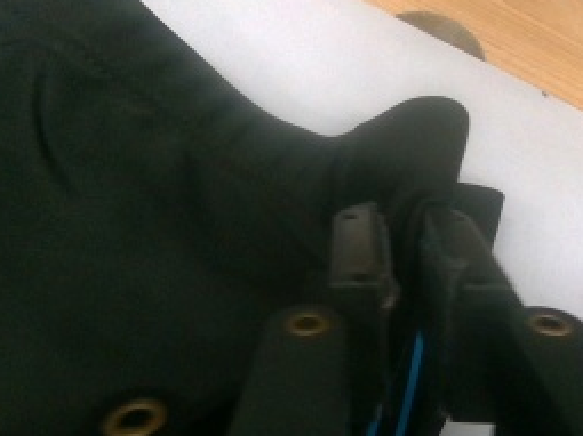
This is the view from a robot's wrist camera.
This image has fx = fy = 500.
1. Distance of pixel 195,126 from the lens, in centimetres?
15.4 centimetres.
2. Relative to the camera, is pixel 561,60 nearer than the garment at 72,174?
No.
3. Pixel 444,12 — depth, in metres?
0.227 metres.
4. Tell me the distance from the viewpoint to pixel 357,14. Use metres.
0.193 metres.
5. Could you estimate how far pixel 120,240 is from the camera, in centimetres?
13.1 centimetres.
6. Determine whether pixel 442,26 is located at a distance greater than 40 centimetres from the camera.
No.
